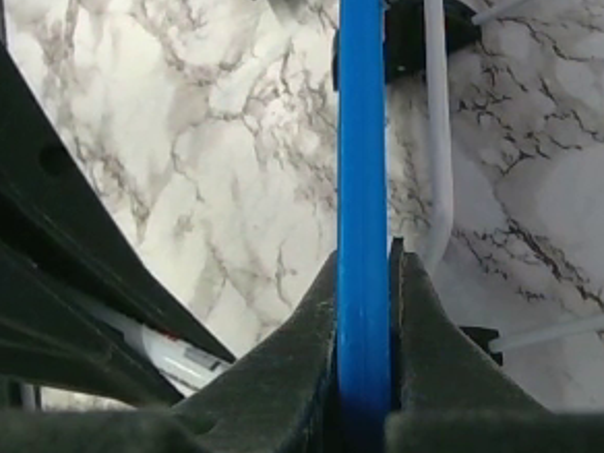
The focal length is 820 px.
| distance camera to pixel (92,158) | 55.4 cm |
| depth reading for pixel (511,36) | 33.1 cm |
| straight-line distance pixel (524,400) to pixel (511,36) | 27.8 cm |
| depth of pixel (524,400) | 8.0 cm |
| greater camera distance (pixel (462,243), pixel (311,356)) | Pixel (462,243) |
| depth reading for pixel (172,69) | 51.6 cm |
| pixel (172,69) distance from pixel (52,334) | 32.5 cm |
